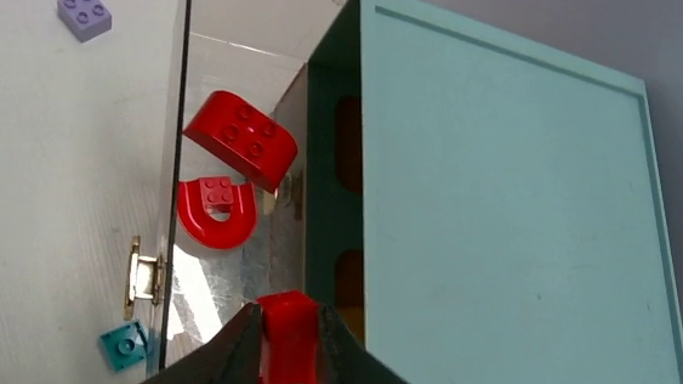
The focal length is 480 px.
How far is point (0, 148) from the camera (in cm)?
38.1
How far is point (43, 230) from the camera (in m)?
0.383
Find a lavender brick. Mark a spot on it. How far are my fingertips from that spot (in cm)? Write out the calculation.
Where the fingertips would meet: at (289, 315), depth ≈ 14.9 cm
Lavender brick: at (84, 12), depth ≈ 40.6 cm
Ahead = object depth − fingertip depth = 40.6 − 14.9 = 25.7 cm
Right of the fingertips ≈ -18.8 cm
Down from the fingertips ≈ -23.2 cm
Total distance = √(ahead² + right² + down²) = √(25.7² + (-18.8)² + (-23.2)²) = 39.4 cm
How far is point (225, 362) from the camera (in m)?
0.096
